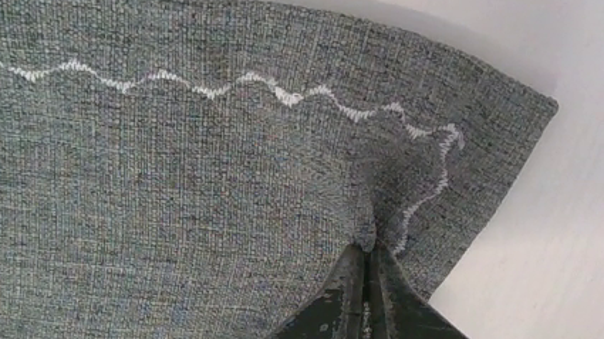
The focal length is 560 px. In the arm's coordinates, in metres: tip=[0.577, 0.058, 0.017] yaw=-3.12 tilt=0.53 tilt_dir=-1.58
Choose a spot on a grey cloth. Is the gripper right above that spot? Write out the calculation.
Grey cloth: pixel (148, 169)
Where the gripper would land: (365, 251)
Offset right in the picture: about -0.054 m
Offset up in the picture: about 0.024 m
Picture right, in the arm's axes = (cos(yaw), sin(yaw)) = (cos(-3.12), sin(-3.12)) = (-1.000, -0.022)
Picture up, in the arm's axes = (-sin(yaw), cos(yaw)) = (0.022, -1.000)
Move = offset right * picture right + offset up * picture up = -0.054 * (-1.000, -0.022) + 0.024 * (0.022, -1.000) = (0.055, -0.023) m
Goal = tip + move = (0.577, 0.058) + (0.055, -0.023) = (0.632, 0.035) m
Length of the move = sqrt(0.055^2 + (-0.023)^2) = 0.060 m
Lined up (within 0.02 m)? 0.060 >= 0.02, so no
